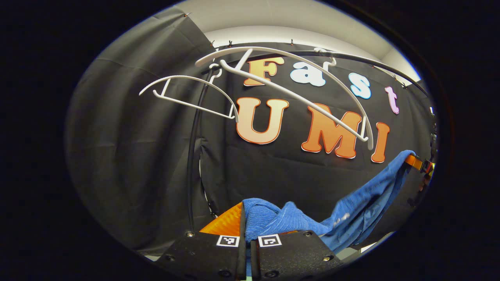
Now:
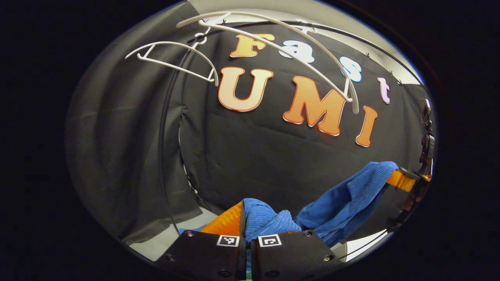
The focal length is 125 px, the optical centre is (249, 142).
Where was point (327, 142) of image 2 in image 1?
[344, 165]
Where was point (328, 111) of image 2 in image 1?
[344, 136]
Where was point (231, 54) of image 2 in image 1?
[245, 83]
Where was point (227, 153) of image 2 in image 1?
[249, 183]
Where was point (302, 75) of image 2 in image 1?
[316, 101]
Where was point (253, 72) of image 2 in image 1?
[269, 102]
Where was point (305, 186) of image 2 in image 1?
[324, 209]
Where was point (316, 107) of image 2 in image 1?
[332, 133]
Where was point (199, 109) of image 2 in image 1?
[219, 140]
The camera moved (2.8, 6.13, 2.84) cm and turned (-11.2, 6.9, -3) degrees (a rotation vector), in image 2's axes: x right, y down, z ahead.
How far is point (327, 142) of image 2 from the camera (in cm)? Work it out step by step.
Match in image 1: (344, 165)
Lens distortion: too large to triangulate
Depth ≈ 56.2 cm
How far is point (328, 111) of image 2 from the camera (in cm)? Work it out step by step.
Match in image 1: (344, 136)
Lens distortion: too large to triangulate
Depth ≈ 52.9 cm
